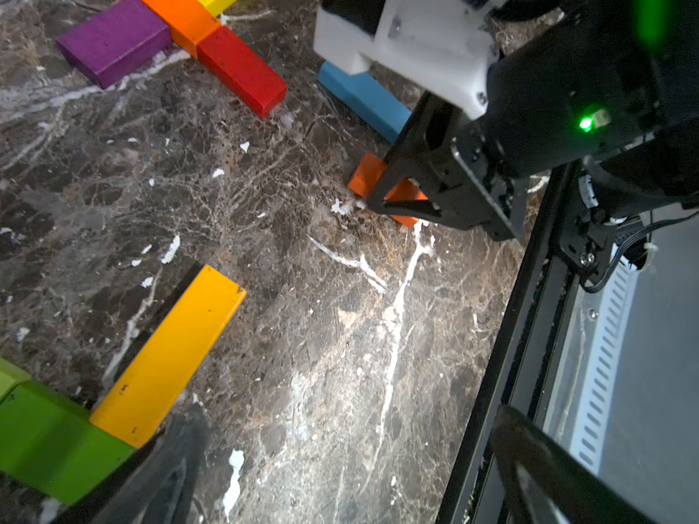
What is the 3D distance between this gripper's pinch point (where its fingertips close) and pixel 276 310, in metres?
0.12

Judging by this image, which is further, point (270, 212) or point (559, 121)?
point (270, 212)

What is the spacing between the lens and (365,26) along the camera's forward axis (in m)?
0.13

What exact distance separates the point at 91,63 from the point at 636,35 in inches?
10.61

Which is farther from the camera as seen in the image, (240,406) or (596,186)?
(596,186)

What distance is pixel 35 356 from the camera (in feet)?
0.50

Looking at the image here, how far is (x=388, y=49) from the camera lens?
0.438 ft

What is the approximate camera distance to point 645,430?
0.30 meters

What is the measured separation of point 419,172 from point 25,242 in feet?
0.72

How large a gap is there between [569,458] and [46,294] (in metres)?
0.23

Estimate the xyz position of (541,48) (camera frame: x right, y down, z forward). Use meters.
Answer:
(0.080, -0.084, 0.122)

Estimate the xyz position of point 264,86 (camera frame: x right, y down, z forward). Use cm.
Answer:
(-6.3, -12.1, 21.2)

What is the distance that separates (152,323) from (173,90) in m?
0.15

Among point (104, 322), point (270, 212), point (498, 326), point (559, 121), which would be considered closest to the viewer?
point (559, 121)

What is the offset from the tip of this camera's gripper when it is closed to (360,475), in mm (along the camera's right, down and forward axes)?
(9, 85, 103)

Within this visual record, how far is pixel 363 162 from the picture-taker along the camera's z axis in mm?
229

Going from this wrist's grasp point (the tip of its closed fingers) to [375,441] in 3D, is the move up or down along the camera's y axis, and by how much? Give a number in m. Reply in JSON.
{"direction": "down", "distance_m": 0.068}

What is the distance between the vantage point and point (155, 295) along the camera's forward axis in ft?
0.58

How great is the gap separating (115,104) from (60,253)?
3.79 inches

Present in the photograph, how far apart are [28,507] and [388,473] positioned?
7.63 inches

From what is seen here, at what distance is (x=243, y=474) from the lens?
0.17 m

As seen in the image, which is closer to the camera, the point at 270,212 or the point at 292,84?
the point at 270,212

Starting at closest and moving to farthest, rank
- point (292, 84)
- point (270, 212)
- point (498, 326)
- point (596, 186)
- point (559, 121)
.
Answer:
point (559, 121), point (270, 212), point (292, 84), point (498, 326), point (596, 186)

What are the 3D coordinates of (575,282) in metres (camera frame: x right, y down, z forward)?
(0.232, 0.019, 0.308)

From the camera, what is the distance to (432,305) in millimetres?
245

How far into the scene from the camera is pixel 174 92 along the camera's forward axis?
7.96 inches

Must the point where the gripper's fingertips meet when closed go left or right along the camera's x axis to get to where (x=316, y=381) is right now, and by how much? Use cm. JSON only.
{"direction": "left", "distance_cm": 2.0}
